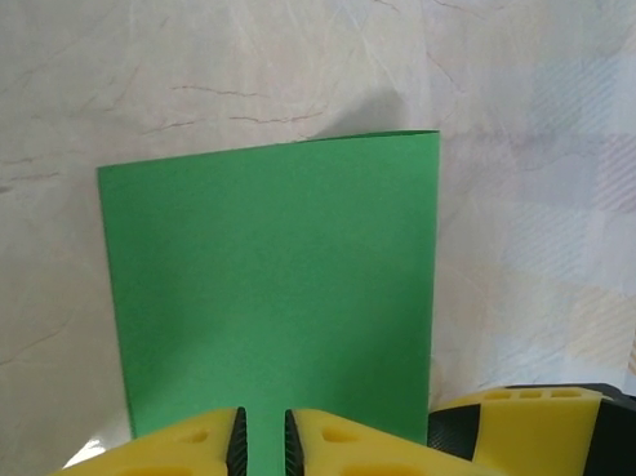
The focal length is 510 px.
In the wrist camera, up or down from the end effector centerline, how far is the green sheet at pixel (272,267)? Measure in cm. Reply in plain English.
About 1.6 centimeters up.
Which side of the fingers is the green sheet at pixel (272,267) on, and how far over? Measure in cm. Reply in plain English.
Approximately 0.2 centimeters right.
What is the distance between the camera and the green sheet at pixel (272,267)? Measure in cm. Reply in plain English.
That's 11.7 centimeters.
